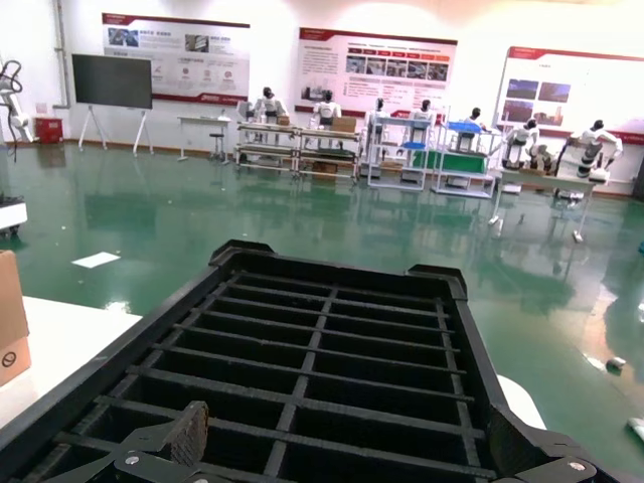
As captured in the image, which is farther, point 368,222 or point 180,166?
point 180,166

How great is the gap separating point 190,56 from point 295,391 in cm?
675.5

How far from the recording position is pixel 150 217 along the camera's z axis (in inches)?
141.05

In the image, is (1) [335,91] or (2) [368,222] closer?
(2) [368,222]

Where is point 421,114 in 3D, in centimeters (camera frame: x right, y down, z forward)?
(139.3, -186.6, 564.8)

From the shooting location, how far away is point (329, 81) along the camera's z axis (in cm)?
597.0

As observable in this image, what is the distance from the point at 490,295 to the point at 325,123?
384.1 cm

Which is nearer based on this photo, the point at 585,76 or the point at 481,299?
the point at 481,299

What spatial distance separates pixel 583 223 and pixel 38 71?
7910mm

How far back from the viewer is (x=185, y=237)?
320.1 centimetres

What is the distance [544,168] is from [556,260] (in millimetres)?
1230

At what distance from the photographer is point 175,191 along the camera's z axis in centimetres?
448.5

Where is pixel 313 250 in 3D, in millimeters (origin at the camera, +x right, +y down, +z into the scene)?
(-85, 47, 3151)

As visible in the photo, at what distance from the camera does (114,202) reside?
390.3cm

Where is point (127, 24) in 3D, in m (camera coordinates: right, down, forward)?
(-3.013, -3.362, 5.971)

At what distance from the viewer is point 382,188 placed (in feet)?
18.410

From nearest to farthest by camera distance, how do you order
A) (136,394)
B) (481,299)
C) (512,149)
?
(136,394), (481,299), (512,149)

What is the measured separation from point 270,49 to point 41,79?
349.3 centimetres

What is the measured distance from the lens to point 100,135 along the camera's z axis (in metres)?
6.363

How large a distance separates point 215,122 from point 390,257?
164.02 inches

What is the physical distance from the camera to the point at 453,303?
487 millimetres

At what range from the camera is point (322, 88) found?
600.6cm

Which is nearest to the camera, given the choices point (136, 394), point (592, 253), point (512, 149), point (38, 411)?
point (38, 411)
